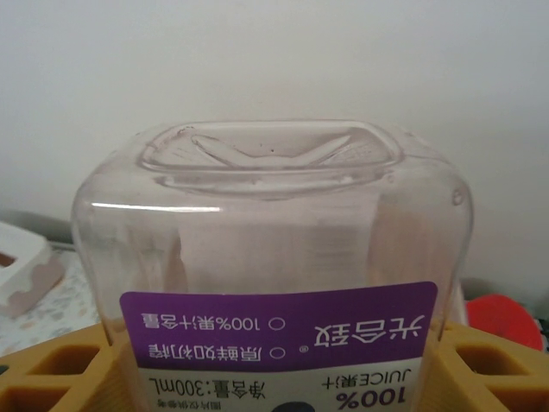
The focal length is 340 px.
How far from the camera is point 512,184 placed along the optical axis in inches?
18.25

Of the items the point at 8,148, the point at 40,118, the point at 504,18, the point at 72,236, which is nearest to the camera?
the point at 504,18

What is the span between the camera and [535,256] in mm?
545

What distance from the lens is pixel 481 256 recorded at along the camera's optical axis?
571mm

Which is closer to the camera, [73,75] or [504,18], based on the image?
[504,18]

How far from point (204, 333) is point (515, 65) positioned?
451 millimetres

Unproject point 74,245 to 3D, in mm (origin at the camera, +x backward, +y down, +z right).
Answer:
(-730, 86, -432)

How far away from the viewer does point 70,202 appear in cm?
69.6

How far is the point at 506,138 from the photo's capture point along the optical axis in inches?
16.61

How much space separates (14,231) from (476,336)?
0.77 m

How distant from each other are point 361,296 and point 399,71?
1.317 ft

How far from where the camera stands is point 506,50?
36.1 centimetres

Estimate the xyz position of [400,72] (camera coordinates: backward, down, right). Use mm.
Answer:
(-395, -156, 147)

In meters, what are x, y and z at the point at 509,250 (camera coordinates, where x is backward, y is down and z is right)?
(-0.548, 0.072, 0.383)

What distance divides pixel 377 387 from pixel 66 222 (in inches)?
32.91

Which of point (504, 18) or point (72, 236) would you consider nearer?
point (504, 18)

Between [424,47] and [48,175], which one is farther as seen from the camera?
[48,175]

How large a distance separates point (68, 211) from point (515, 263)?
2.826 feet

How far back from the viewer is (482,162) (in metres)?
0.45

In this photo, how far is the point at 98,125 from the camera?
53.7 centimetres

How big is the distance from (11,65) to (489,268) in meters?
0.82

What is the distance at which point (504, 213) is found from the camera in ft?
1.64

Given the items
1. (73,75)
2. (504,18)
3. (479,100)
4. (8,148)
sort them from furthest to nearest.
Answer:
(8,148) > (73,75) > (479,100) > (504,18)
